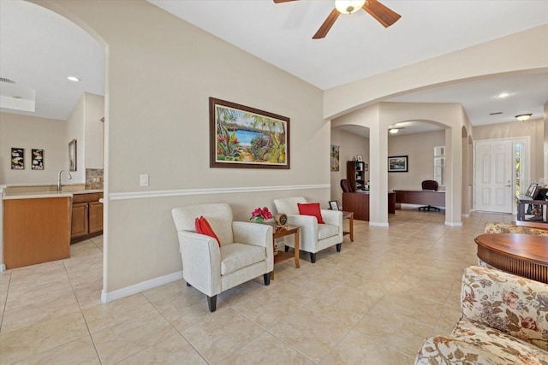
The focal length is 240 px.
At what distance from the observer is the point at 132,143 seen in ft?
7.77

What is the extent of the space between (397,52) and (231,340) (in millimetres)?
4004

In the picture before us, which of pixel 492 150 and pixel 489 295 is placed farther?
pixel 492 150

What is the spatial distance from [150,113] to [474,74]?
4.14m

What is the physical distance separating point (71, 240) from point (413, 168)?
32.9 feet

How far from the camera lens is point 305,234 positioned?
3225mm

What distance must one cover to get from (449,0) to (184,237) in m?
3.54

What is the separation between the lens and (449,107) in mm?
5461

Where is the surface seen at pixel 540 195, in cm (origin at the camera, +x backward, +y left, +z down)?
(-360, -407, 20)

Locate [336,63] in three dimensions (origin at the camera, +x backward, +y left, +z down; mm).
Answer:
(-3711, -976, -1871)

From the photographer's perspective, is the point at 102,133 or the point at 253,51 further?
the point at 102,133

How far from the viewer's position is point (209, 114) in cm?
296

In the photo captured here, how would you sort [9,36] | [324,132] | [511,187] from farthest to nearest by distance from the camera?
[511,187]
[324,132]
[9,36]

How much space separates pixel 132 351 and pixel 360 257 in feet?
9.28

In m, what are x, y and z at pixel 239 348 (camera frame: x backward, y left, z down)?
(-1.60, 0.23, 1.13)

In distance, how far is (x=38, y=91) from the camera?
4703mm

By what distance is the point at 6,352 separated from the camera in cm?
156

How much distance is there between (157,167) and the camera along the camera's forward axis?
8.34 ft

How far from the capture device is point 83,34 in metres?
2.90

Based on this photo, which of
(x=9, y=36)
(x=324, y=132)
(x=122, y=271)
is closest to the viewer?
(x=122, y=271)

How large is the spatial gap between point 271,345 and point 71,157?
682 centimetres

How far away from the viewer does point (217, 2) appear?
2.44 metres

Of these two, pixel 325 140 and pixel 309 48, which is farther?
pixel 325 140
